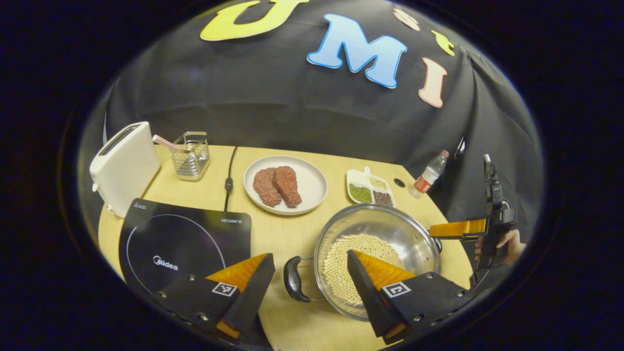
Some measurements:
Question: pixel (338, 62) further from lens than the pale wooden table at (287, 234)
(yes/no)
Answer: Yes

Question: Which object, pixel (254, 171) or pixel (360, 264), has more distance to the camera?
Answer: pixel (254, 171)

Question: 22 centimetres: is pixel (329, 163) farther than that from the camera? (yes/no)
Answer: Yes

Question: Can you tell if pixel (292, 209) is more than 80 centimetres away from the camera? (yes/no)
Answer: No

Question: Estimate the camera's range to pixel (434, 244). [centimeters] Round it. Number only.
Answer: 24

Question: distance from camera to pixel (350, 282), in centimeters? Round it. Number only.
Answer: 22

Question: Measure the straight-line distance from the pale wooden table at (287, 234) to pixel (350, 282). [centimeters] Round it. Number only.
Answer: 16

